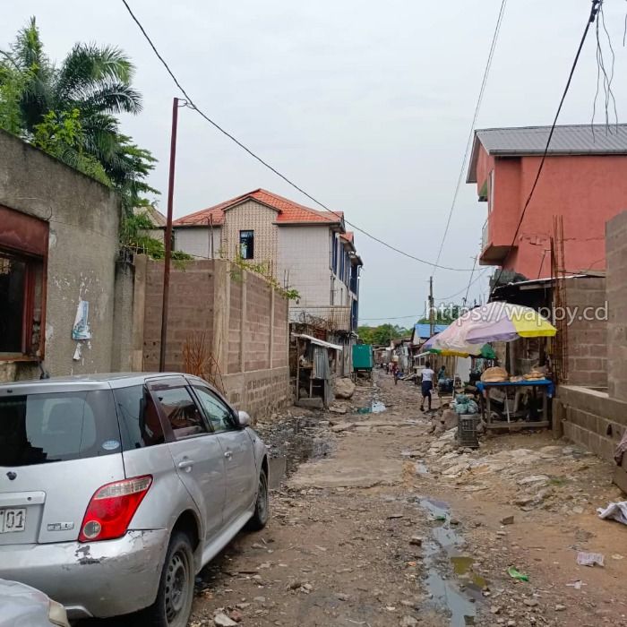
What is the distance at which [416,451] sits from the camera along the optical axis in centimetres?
1248

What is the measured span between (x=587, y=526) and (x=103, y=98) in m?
21.3

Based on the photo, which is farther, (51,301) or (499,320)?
(499,320)

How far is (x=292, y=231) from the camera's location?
106ft

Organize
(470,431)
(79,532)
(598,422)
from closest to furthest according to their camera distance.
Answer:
1. (79,532)
2. (598,422)
3. (470,431)

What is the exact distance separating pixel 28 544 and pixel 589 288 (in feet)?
35.5

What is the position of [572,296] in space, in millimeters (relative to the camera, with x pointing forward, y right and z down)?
(11617, 4842, -326)

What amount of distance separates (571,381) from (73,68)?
19028 millimetres

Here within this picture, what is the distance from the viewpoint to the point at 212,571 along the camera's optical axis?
201 inches

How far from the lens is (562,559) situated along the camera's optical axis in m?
5.48

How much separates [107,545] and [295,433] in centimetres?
1238

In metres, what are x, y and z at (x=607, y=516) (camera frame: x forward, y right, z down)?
(6.45, 3.05, 2.10)

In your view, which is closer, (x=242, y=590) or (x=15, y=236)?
(x=242, y=590)

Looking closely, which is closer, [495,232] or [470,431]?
[470,431]

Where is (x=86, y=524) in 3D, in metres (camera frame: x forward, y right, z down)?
(3.32, -1.21, 1.13)

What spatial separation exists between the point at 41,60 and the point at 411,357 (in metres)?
43.5

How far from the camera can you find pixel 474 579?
16.7ft

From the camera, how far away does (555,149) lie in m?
20.2

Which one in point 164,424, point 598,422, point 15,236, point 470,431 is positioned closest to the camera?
point 164,424

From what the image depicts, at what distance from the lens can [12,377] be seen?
7.50 meters

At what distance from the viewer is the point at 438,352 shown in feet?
49.0

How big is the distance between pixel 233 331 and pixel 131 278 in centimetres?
385

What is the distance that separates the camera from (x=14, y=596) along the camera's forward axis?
8.50 ft
